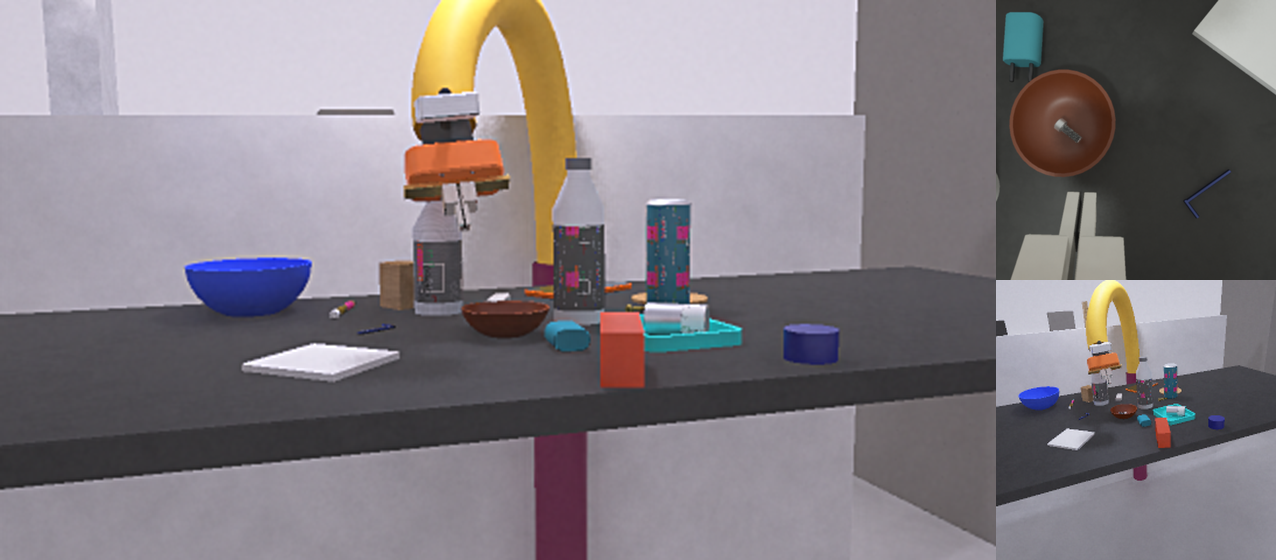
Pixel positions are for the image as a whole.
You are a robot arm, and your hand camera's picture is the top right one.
Query: How far must the fingertips go to be at the plug at pixel (1022,42)? Answer in cm. A rough figure will do. Answer in a sentence.
Result: The Euclidean distance from the gripper fingertips to the plug at pixel (1022,42) is 17 cm.
Query: What is the depth gap between the gripper fingertips and the hex key at pixel (1202,190), along the approach direction only? Answer in cm. A rough figure will do. Answer in a sentence.
Result: Along where the gripper points, the separation between its tips and the hex key at pixel (1202,190) is 7 cm.
Query: Pick whichever of the tile at pixel (1252,38) and the bowl at pixel (1067,105) is closer to the fingertips. Answer in a sentence.
Result: Given the tile at pixel (1252,38) and the bowl at pixel (1067,105), the closer one to the gripper is the bowl.
